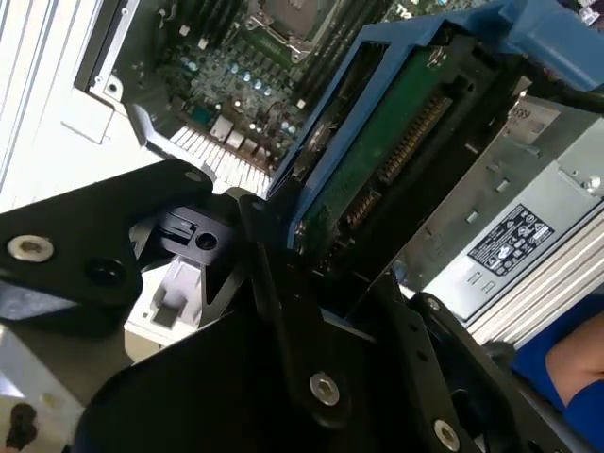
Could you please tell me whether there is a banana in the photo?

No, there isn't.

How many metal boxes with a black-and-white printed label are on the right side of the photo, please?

One

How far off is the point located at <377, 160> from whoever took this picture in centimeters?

10.5 centimetres

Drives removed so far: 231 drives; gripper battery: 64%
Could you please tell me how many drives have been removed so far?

So far, 231 drives have been removed.

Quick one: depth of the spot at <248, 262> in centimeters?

9.7 centimetres

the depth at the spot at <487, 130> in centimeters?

9.4 centimetres

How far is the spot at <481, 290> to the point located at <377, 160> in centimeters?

31.7 centimetres

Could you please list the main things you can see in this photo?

Black gripper, blue bracket, circuit boards, metal box with a label

